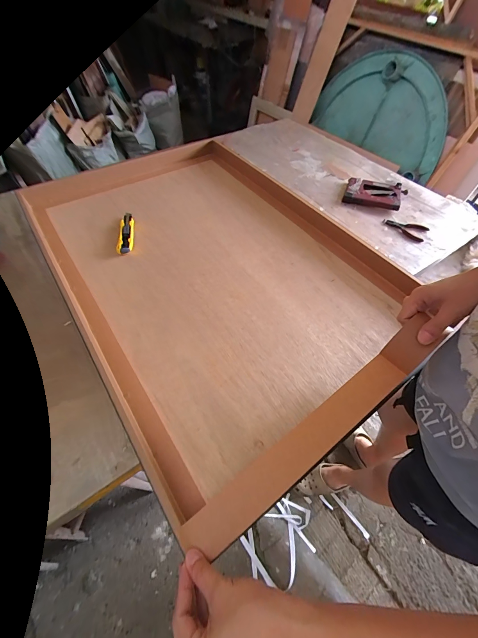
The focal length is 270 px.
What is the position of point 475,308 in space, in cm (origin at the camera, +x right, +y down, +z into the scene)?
(30.8, -1.3, 35.1)

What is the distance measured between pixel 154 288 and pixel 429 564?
51.12 inches

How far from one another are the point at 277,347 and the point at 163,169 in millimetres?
765

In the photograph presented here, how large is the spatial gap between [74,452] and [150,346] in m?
0.204

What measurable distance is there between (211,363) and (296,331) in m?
0.180

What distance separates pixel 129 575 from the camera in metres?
0.914

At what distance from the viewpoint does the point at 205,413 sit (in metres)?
0.440

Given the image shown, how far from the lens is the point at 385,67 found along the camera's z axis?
56.12 inches

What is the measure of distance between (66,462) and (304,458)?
0.359m

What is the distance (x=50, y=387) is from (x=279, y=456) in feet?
1.337

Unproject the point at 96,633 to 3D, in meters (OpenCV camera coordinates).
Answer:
(-0.443, 0.976, 0.837)

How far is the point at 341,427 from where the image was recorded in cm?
37.0

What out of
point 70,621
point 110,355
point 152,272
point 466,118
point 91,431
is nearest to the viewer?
point 91,431

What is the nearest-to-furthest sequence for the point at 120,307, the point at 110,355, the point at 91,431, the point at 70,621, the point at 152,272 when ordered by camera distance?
the point at 91,431 < the point at 110,355 < the point at 120,307 < the point at 152,272 < the point at 70,621

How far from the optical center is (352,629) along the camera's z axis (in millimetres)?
220

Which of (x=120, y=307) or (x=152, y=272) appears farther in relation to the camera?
(x=152, y=272)

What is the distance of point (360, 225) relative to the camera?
0.769 metres

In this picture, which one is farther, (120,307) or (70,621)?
(70,621)

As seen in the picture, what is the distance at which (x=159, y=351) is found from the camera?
51.0 centimetres

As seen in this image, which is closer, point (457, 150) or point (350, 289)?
point (350, 289)

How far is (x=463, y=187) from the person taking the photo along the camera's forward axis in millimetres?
1403

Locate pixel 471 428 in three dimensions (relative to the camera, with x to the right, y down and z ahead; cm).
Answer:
(28.3, 13.3, 32.8)

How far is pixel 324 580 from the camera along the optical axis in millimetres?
895
